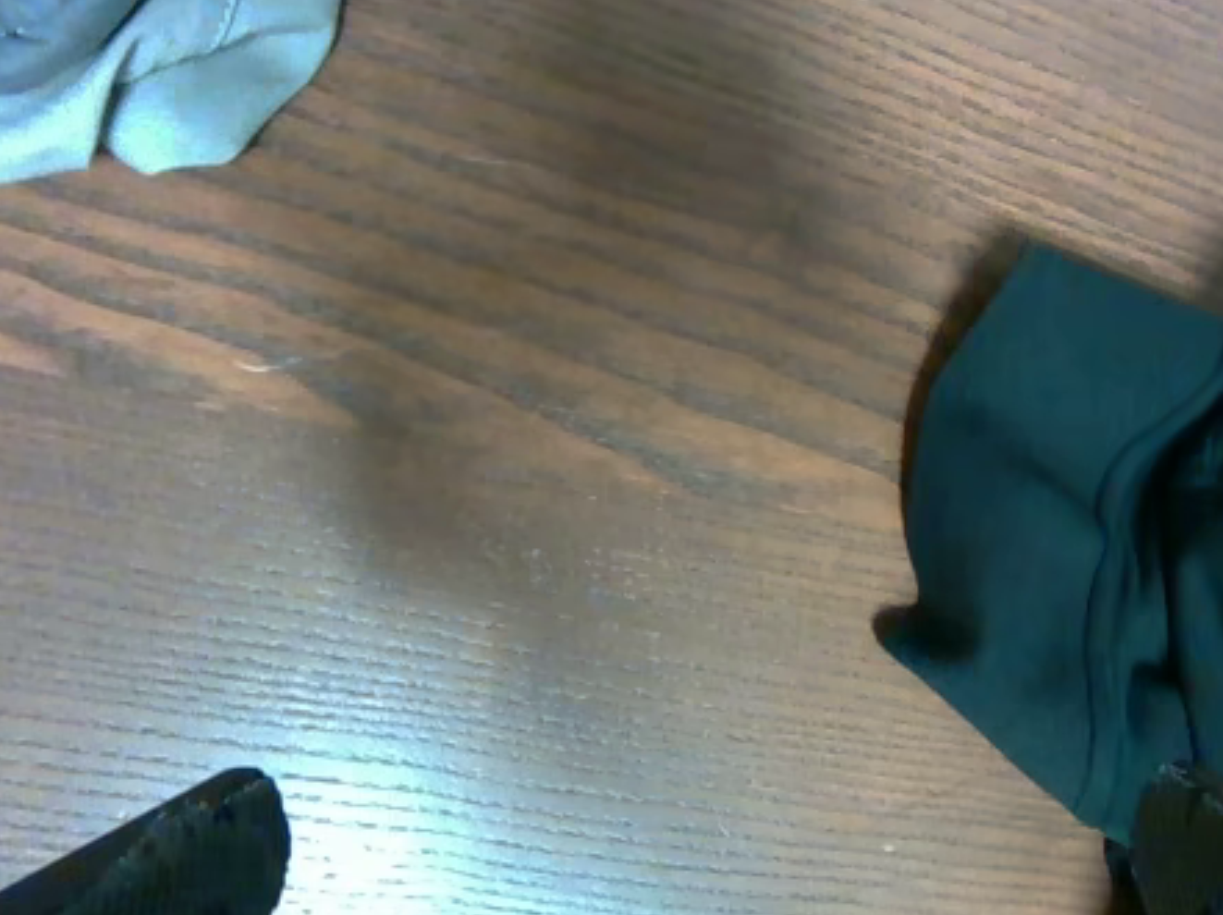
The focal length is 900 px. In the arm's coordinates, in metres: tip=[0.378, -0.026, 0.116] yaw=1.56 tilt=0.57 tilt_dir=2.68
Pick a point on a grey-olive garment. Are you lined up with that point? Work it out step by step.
Grey-olive garment: at (212, 59)
Going straight down, the gripper lands at: (566, 658)
Error right in the image: about -0.079 m
Error up in the image: about 0.131 m
Image right, in the arm's axes = (cos(yaw), sin(yaw)) = (cos(1.56), sin(1.56)) = (0.011, 1.000)
Image up, in the arm's axes = (-sin(yaw), cos(yaw)) = (-1.000, 0.011)
Move = error right * image right + error up * image up = -0.079 * (0.011, 1.000) + 0.131 * (-1.000, 0.011) = (-0.132, -0.078) m
Goal = tip + move = (0.378, -0.026) + (-0.132, -0.078) = (0.246, -0.104) m
Distance to move = sqrt((-0.132)^2 + (-0.078)^2) = 0.153 m
Lined up (within 0.02 m)? 0.153 >= 0.02, so no
